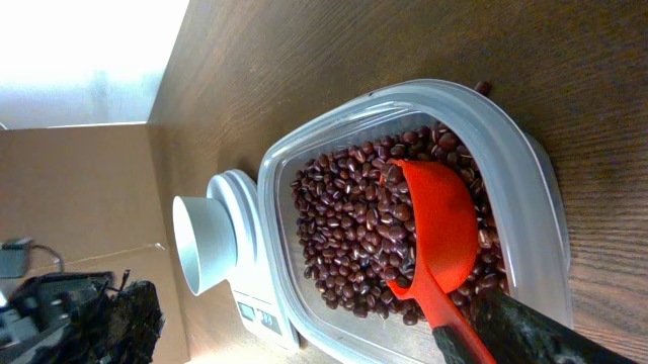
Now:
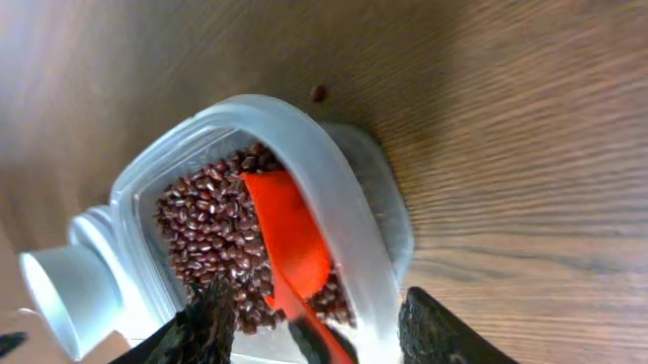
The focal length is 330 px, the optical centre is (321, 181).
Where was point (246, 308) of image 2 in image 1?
[361, 291]
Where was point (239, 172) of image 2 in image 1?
[387, 157]
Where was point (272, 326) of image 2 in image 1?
[385, 314]
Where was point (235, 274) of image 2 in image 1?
[357, 255]
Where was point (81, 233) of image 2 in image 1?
[217, 189]
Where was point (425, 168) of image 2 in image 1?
[607, 189]
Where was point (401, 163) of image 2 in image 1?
[572, 177]
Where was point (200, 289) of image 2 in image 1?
[320, 262]
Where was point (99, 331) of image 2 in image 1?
[215, 276]
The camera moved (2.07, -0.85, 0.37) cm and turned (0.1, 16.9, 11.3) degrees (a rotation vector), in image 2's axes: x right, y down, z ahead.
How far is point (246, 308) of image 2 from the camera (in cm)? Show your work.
Same point in image 1: (361, 291)
Lens distortion: small
With the camera's turn undone = (361, 291) rotated by (-0.1, -16.9, -11.3) degrees = (285, 291)
Disparity in x = 285 - 246 = 39 px
Pixels from centre = 285 - 321 = -36 px
Depth = (focal length * move right - pixels from centre * move ahead) / disparity = (330 * 2.07 - (-36) * 0.37) / 39 = (683.1 - (-13.32)) / 39 = 696.42 / 39 = 17.9 cm
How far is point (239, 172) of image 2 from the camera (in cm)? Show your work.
Same point in image 1: (387, 157)
Lens distortion: small
With the camera's turn undone = (387, 157) rotated by (-0.1, -16.9, -11.3) degrees = (283, 155)
Disparity in x = 283 - 239 = 44 px
Pixels from centre = 283 - 321 = -38 px
Depth = (focal length * move right - pixels from centre * move ahead) / disparity = (330 * 2.07 - (-38) * 0.37) / 44 = (683.1 - (-14.06)) / 44 = 697.16 / 44 = 15.8 cm
